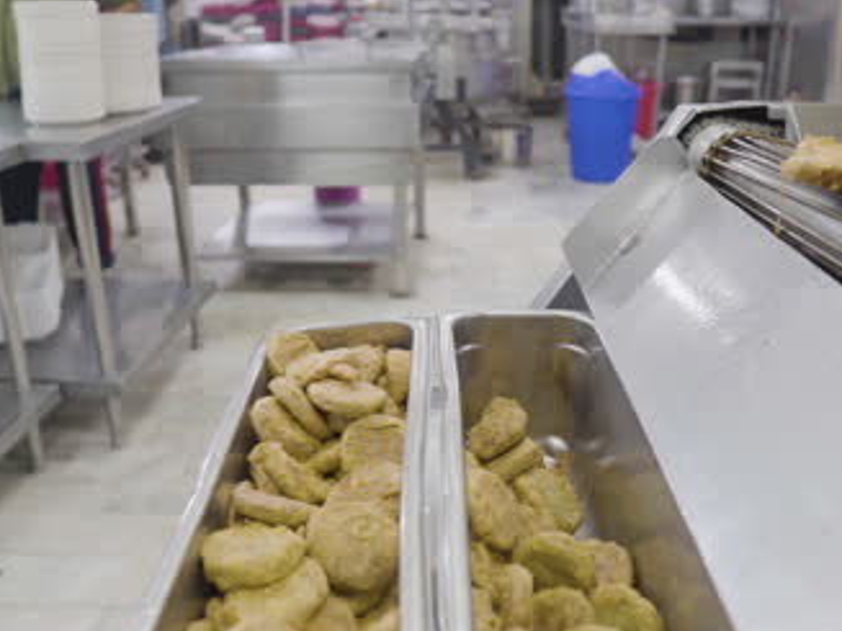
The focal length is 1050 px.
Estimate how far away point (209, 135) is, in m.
4.222
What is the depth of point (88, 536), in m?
2.790
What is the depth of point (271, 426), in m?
1.932
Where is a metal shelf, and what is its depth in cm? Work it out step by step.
Pixel: (307, 235)
Endpoints: (202, 251), (392, 230)
Span in pixels = √((392 - 202)² + (251 - 230)²) = 191 px
Real span ≈ 85.8 cm
Depth = focal length · real span / span in pixels = 1050 · 85.8 / 191 = 471.7 cm
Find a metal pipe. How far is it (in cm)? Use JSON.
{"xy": [9, 312], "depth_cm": 289.8}
